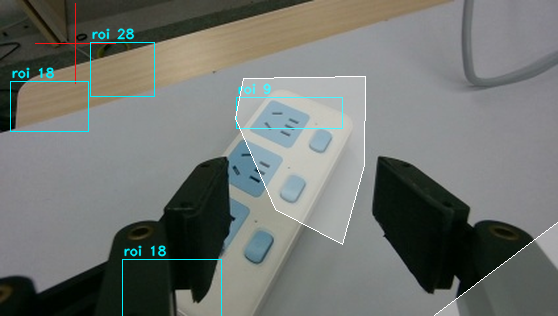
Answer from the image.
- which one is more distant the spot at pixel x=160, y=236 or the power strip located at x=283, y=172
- the power strip located at x=283, y=172
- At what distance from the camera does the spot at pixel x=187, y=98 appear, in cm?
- approximately 26.3 centimeters
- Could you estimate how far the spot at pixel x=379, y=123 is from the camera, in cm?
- approximately 24.8 centimeters
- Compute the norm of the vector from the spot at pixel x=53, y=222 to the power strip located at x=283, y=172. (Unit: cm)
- approximately 17.1 centimeters
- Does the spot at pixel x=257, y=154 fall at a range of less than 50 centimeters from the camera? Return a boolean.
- true
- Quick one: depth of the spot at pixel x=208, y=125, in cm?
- approximately 24.8 centimeters
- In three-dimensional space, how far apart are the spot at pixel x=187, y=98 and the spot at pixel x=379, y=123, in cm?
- approximately 17.4 centimeters
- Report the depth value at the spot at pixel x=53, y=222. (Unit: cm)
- approximately 20.4 centimeters
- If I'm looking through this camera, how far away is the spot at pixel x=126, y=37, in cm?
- approximately 136.5 centimeters
